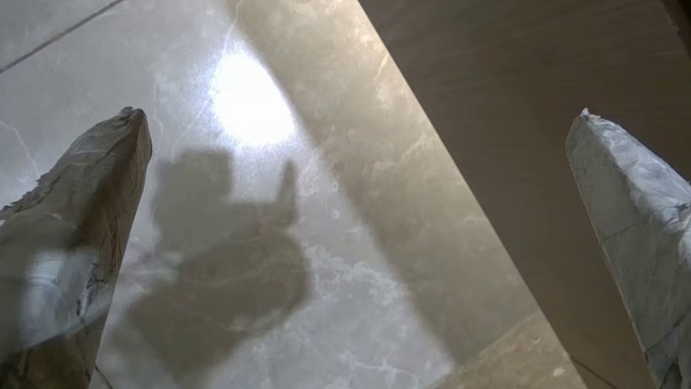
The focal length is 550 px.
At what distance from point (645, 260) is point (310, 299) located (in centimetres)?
58.7

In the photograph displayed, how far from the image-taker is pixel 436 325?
27.45 inches

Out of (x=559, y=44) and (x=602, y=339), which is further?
(x=602, y=339)

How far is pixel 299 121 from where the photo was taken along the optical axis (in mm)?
634

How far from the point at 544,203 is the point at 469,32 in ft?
0.379

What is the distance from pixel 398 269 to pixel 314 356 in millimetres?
145

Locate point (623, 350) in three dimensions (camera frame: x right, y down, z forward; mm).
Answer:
(177, 99, 366)

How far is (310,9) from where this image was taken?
0.623 meters

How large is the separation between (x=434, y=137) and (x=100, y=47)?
1.301ft

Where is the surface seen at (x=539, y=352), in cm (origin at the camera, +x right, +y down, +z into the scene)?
(21.9, 17.9, 64.7)

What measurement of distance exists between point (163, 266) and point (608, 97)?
1.704ft

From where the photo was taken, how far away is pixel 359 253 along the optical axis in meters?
0.666

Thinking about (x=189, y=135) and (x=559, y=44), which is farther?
(x=189, y=135)

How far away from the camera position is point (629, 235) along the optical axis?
0.095 metres

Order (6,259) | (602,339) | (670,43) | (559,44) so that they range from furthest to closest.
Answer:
(602,339) → (559,44) → (670,43) → (6,259)

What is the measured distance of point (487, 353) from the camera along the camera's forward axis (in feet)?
2.300

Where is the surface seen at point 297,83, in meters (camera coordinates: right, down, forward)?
(-0.057, -0.128, 0.629)

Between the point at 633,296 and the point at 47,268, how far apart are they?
0.092 m

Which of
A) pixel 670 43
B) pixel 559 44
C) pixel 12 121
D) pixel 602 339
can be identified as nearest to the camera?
pixel 670 43

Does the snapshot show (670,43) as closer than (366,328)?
Yes

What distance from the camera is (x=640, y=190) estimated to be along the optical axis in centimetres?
9.2

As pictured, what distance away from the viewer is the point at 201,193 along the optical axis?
2.034ft

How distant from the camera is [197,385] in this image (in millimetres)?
644
